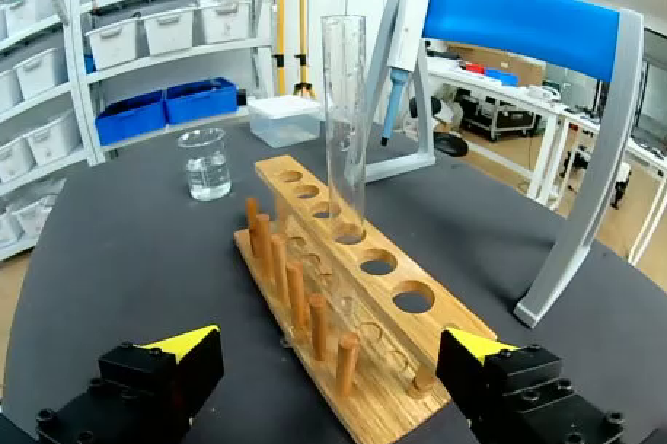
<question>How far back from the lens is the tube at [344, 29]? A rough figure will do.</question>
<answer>11 cm</answer>
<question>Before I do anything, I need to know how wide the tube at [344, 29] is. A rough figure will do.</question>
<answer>2 cm</answer>
